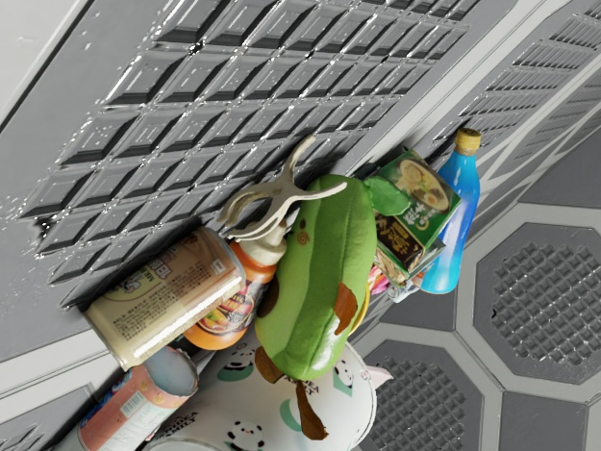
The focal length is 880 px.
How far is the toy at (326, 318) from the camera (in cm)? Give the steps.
Endpoints: (390, 181), (300, 426)
Actual size ≈ 24.3 cm
Size in the image = √((390 − 300)² + (426 − 181)²) = 261 px
Distance from the camera = focal length × actual size / size in the image = 880 × 24.3 / 261 = 81.9 cm
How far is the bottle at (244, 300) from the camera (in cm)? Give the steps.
Endpoints: (282, 219), (216, 350)
Actual size ≈ 13.3 cm
Size in the image = √((282 − 216)² + (350 − 219)²) = 147 px
Distance from the camera = focal length × actual size / size in the image = 880 × 13.3 / 147 = 79.6 cm
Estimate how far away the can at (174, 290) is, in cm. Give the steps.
Endpoints: (102, 342), (231, 250)
Actual size ≈ 12.0 cm
Size in the image = √((231 − 102)² + (342 − 250)²) = 158 px
Distance from the camera = focal length × actual size / size in the image = 880 × 12.0 / 158 = 66.8 cm
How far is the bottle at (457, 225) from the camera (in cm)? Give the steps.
Endpoints: (467, 127), (438, 295)
Actual size ≈ 21.8 cm
Size in the image = √((467 − 438)² + (295 − 127)²) = 170 px
Distance from the camera = focal length × actual size / size in the image = 880 × 21.8 / 170 = 112.8 cm
